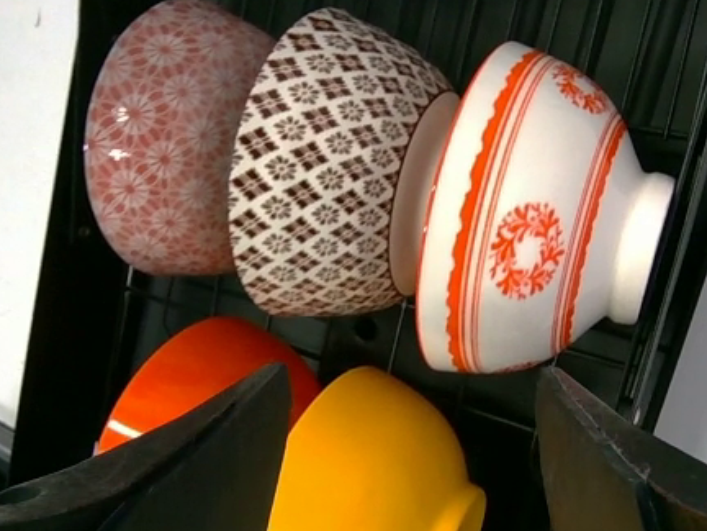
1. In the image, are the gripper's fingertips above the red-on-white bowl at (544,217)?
No.
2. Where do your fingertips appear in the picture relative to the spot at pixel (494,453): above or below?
The fingertips appear above the spot at pixel (494,453) in the picture.
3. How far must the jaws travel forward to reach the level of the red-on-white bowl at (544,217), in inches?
Close to 1.9 in.
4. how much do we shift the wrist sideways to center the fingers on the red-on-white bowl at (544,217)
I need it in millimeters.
Should be 35 mm to the right.
